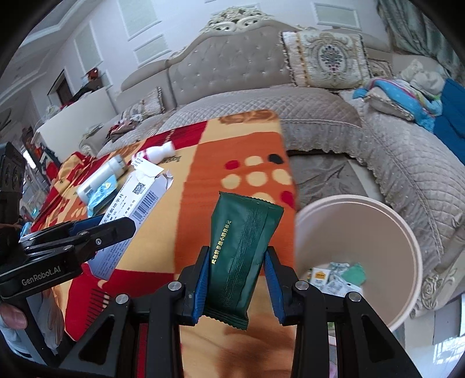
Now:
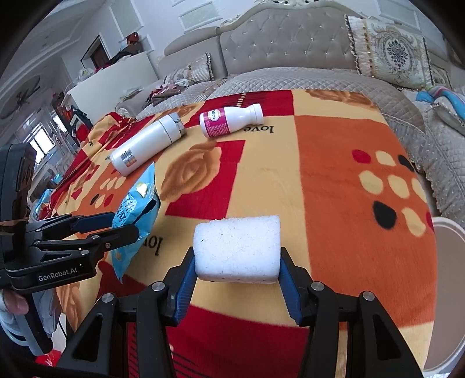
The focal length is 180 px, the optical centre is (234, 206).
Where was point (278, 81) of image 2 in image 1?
[215, 108]
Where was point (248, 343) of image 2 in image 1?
[141, 285]
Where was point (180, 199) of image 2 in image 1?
hidden
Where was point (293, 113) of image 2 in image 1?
[197, 143]
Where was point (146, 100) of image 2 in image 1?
[105, 136]
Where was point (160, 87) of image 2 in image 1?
[118, 123]
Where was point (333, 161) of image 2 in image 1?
[209, 173]
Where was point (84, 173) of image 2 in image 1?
[57, 206]
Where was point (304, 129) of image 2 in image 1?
[200, 154]
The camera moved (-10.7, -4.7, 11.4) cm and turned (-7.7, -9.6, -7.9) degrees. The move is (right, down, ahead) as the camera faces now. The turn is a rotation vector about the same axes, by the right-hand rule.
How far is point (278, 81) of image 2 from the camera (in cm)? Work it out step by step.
Same point in image 1: (215, 108)
Lens distortion: too large to triangulate
Depth ≈ 81.8 cm
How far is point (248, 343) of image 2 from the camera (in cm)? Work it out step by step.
Same point in image 1: (141, 285)
Lens distortion: too large to triangulate
Depth ≈ 10.9 cm
